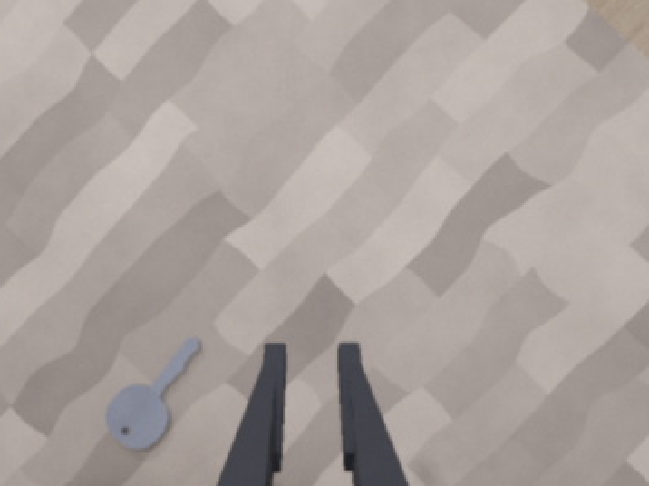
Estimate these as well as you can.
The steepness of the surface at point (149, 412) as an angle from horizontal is 0°.
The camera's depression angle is 85°.
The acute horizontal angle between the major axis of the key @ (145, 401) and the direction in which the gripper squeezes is 52°.
